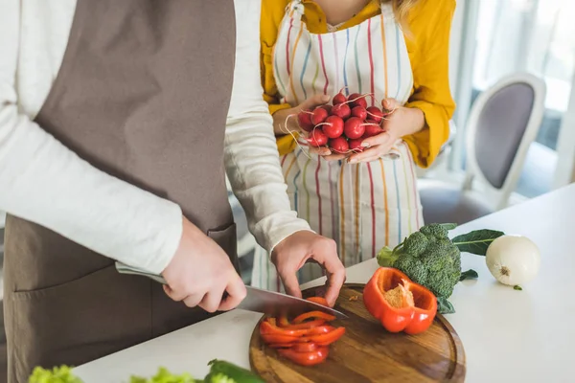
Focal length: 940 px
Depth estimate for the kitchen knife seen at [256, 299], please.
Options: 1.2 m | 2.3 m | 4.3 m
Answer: 1.2 m
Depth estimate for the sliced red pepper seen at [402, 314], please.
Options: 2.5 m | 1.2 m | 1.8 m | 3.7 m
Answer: 1.2 m
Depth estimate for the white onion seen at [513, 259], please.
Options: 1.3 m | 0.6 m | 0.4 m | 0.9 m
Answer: 1.3 m
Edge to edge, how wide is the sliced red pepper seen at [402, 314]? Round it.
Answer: 0.1 m
